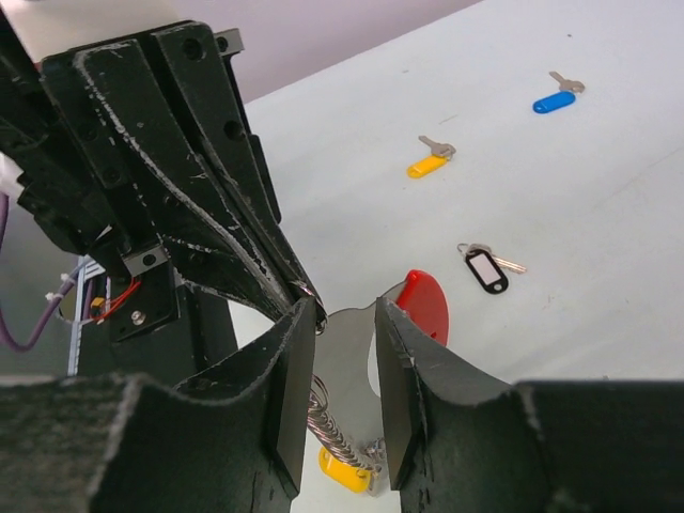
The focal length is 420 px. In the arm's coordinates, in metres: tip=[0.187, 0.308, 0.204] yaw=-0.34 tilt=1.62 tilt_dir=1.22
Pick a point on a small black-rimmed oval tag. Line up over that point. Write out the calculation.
Small black-rimmed oval tag: at (481, 262)
Going straight down, the gripper lands at: (412, 461)
Offset right in the picture ≈ 0.079 m
Offset up in the picture ≈ 0.154 m
Picture right, in the arm's axes = (cos(yaw), sin(yaw)) = (cos(-0.34), sin(-0.34)) = (0.943, -0.333)
Picture up, in the arm's axes = (-sin(yaw), cos(yaw)) = (0.333, 0.943)
Move = offset right × picture right + offset up × picture up = 0.079 × (0.943, -0.333) + 0.154 × (0.333, 0.943) = (0.126, 0.119) m
Goal = tip + move = (0.187, 0.308) + (0.126, 0.119) = (0.313, 0.427) m
Distance to move = √(0.126² + 0.119²) = 0.173 m
Lined up to begin with (within 0.02 m)? 0.173 ≥ 0.02, so no
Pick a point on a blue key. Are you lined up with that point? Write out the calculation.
Blue key: at (563, 98)
Going straight down, the gripper lands at: (412, 461)
Offset right in the picture ≈ 0.214 m
Offset up in the picture ≈ 0.360 m
Picture right, in the arm's axes = (cos(yaw), sin(yaw)) = (cos(-0.34), sin(-0.34)) = (0.943, -0.333)
Picture up, in the arm's axes = (-sin(yaw), cos(yaw)) = (0.333, 0.943)
Move = offset right × picture right + offset up × picture up = 0.214 × (0.943, -0.333) + 0.360 × (0.333, 0.943) = (0.322, 0.268) m
Goal = tip + move = (0.187, 0.308) + (0.322, 0.268) = (0.509, 0.576) m
Distance to move = √(0.322² + 0.268²) = 0.419 m
Lined up (within 0.02 m)? 0.419 ≥ 0.02, so no
